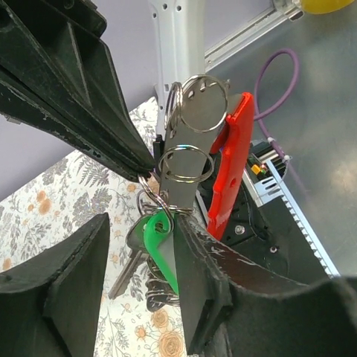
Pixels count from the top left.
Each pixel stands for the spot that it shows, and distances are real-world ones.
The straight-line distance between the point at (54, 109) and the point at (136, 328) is 44.6 cm.
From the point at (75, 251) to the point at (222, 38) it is 65.9 cm.
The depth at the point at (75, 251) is 9.3 cm.
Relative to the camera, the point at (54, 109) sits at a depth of 12.1 cm.
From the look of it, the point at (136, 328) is 48.5 cm from the camera.
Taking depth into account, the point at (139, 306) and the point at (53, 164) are 47.2 cm apart.
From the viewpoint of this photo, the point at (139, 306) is 49.8 cm away.
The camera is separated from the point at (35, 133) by 71.8 cm.
